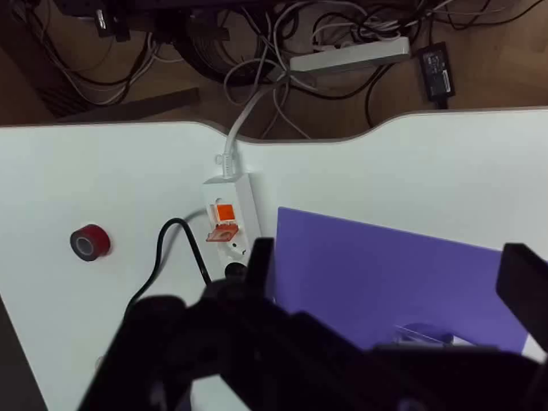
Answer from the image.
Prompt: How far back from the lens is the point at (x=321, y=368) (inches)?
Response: 3.2 inches

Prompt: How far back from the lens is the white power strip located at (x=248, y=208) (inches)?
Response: 21.2 inches

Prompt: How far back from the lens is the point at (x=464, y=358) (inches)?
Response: 3.5 inches

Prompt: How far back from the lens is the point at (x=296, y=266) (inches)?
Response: 22.4 inches

